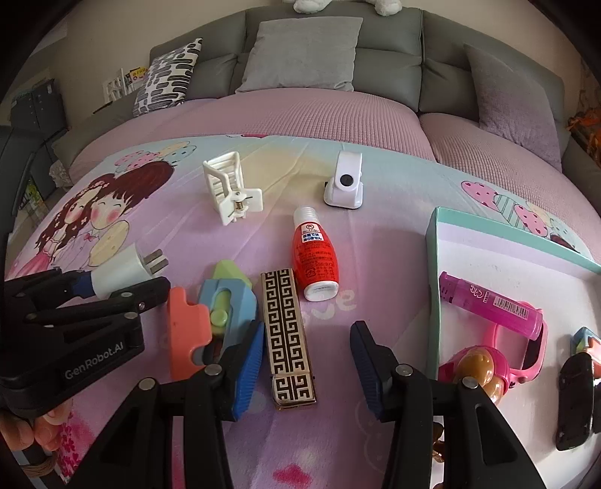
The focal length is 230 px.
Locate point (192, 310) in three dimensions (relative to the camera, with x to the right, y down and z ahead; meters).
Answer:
(-0.064, 0.026, 0.119)

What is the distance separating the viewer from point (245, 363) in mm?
82

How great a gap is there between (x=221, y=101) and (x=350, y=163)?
0.66m

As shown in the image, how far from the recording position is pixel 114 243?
0.596 ft

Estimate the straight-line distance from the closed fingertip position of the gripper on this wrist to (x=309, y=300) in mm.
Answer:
18

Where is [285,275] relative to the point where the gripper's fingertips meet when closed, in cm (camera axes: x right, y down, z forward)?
(-1.2, -3.1, 0.9)

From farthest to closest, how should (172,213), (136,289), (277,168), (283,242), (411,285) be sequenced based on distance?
1. (277,168)
2. (172,213)
3. (283,242)
4. (411,285)
5. (136,289)

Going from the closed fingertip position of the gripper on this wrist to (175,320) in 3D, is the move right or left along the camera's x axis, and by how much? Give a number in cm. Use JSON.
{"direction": "left", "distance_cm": 7.5}

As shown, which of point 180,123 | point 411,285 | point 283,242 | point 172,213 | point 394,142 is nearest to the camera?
point 411,285

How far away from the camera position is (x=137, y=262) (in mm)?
119

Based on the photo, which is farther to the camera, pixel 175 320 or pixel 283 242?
pixel 283 242

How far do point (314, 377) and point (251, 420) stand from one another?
0.04 metres

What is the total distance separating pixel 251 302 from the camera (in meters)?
0.13

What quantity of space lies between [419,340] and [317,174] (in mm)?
182

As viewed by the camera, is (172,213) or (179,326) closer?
(179,326)

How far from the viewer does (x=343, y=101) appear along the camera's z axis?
0.46 meters

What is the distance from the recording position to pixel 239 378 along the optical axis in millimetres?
73

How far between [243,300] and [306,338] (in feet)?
0.14

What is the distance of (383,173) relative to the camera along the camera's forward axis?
23.0 cm

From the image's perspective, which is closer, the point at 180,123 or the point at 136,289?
the point at 136,289

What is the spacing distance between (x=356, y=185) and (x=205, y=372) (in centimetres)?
15.2

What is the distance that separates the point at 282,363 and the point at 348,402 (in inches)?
1.58

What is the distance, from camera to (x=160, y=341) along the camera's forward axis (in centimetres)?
12.4

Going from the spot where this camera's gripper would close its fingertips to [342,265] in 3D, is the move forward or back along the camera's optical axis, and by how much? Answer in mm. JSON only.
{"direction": "forward", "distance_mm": 27}

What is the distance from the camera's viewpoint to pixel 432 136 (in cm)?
43.8

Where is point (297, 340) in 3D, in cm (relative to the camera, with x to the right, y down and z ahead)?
(-0.4, 3.7, 11.3)

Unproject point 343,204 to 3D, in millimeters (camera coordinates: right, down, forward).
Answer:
(32, -51, 185)
